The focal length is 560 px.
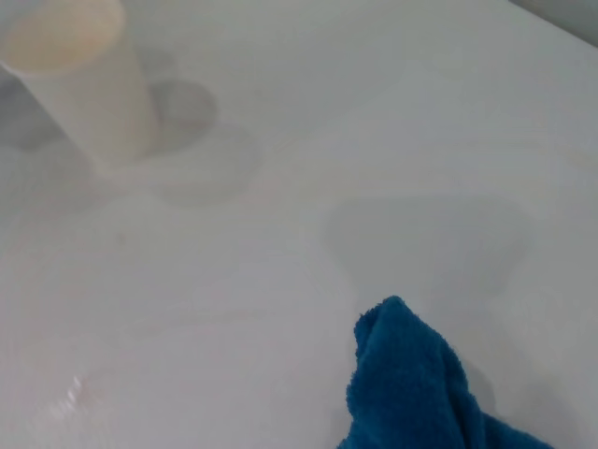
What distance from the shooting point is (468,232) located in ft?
0.936

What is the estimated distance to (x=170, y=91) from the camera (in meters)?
0.386

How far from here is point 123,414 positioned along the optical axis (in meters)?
0.259

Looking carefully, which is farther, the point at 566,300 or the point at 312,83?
the point at 312,83

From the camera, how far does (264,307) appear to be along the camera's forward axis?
27.9 cm

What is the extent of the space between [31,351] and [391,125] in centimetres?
22.9

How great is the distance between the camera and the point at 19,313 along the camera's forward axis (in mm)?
301

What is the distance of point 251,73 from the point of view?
15.09 inches

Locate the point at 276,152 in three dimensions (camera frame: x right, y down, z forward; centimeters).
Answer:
(-1.8, -4.4, 33.8)

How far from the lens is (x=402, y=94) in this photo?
349mm

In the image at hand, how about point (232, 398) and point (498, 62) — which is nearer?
point (232, 398)

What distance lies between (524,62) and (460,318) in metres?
0.179

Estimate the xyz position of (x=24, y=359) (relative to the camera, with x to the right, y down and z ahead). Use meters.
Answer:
(-0.140, 0.067, 0.285)

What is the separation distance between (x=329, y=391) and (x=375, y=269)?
65 mm

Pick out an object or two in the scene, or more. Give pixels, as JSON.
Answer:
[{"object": "cup", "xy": [79, 76]}, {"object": "blue rag", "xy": [411, 383]}]

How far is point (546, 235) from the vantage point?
27.8 centimetres

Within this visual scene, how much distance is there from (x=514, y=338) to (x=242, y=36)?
28.0cm
